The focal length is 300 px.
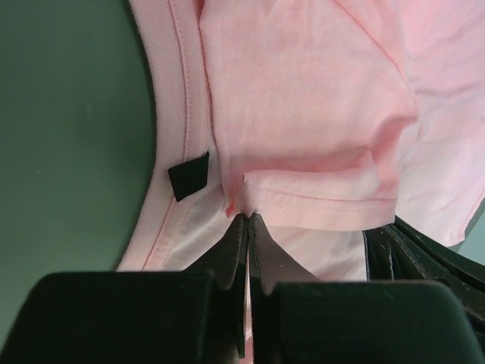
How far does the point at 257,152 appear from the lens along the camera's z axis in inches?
6.00

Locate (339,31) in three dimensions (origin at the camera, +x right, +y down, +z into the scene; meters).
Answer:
(0.046, -0.074, 0.144)

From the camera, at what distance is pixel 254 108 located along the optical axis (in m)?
0.14

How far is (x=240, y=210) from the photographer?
0.15 m

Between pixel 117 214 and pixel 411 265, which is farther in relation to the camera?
pixel 411 265

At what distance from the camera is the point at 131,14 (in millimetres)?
93

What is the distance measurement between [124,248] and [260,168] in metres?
0.08

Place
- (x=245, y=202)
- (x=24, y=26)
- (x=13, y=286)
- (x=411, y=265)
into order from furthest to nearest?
(x=411, y=265) > (x=245, y=202) > (x=13, y=286) > (x=24, y=26)

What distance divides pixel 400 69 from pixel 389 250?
13.1 centimetres

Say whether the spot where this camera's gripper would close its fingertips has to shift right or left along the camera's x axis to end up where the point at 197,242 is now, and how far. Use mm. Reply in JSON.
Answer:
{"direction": "left", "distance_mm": 27}

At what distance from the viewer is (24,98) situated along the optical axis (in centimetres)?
8.7

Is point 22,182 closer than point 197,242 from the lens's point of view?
Yes

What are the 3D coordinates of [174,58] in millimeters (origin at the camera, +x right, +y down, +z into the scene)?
(-26, -45, 105)

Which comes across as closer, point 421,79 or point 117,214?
point 117,214

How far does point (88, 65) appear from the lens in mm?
92

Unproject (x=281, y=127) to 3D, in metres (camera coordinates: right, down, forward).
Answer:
(0.019, -0.029, 0.155)

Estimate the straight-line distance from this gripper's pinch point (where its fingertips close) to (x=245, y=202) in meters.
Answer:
0.009

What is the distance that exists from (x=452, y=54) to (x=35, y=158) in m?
0.27

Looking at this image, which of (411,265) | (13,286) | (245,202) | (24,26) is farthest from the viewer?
(411,265)

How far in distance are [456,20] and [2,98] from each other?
25.1cm

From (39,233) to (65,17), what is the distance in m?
0.07

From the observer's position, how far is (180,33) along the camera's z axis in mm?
102

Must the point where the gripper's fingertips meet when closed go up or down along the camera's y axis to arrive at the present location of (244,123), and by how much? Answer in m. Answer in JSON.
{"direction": "up", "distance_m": 0.047}

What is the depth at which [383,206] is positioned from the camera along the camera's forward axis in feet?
0.70

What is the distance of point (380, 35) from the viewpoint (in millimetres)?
160

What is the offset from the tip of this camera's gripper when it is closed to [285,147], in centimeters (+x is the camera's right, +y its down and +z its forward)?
(2.0, -3.8, 1.3)

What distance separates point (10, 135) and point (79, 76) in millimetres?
27
